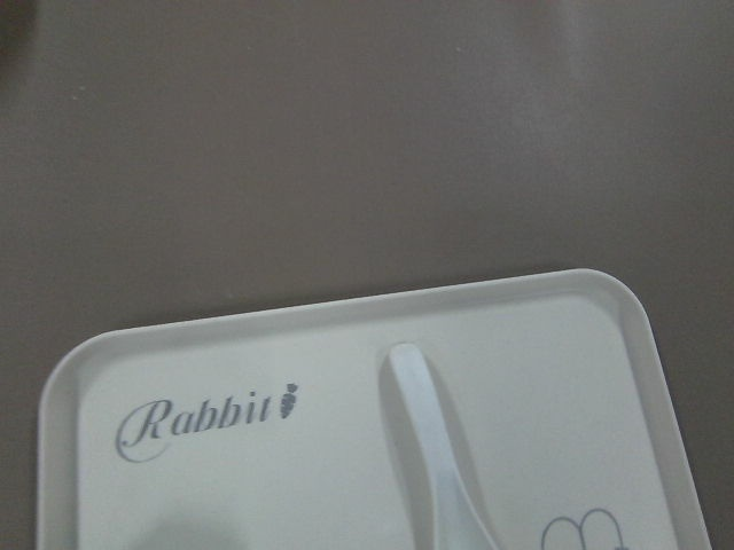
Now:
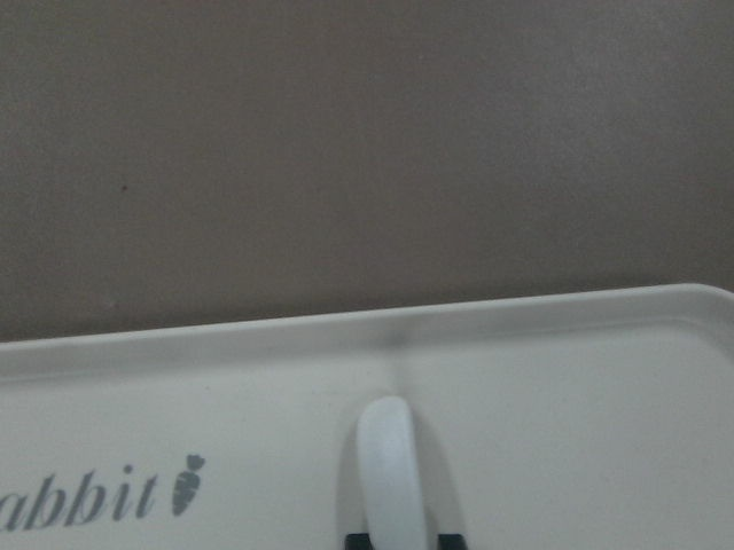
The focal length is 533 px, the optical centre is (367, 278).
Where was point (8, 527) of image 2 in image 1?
[184, 431]
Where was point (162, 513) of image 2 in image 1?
[275, 418]
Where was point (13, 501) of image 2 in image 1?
[185, 416]
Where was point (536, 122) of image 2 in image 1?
[488, 167]
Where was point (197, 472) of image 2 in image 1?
[294, 393]
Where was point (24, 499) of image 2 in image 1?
[192, 414]
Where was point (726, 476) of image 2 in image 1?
[604, 382]
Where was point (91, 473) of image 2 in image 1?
[230, 397]
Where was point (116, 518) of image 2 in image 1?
[248, 422]
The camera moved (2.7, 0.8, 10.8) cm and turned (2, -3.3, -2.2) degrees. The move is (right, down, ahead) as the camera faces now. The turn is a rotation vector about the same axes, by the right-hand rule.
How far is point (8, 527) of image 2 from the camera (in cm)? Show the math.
In image 1: (184, 431)
Lens distortion: small
With the camera's turn undone = (184, 431) rotated by (-2, 3.3, 2.2) degrees = (210, 442)
Disparity in x = 210 - 8 = 202 px
Pixels from centre = 210 - 367 = -157 px
Depth = (focal length * move right - pixels from centre * move ahead) / disparity = (533 * 2.7 - (-157) * 10.8) / 202 = (1439.1 - (-1695.6)) / 202 = 3134.7 / 202 = 15.5 cm
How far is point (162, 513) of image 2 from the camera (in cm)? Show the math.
In image 1: (275, 418)
Lens distortion: small
With the camera's turn undone = (275, 418) rotated by (-2, 3.3, 2.2) degrees = (300, 434)
Disparity in x = 300 - 162 = 138 px
Pixels from centre = 300 - 367 = -67 px
Depth = (focal length * move right - pixels from centre * move ahead) / disparity = (533 * 2.7 - (-67) * 10.8) / 138 = (1439.1 - (-723.6)) / 138 = 2162.7 / 138 = 15.7 cm
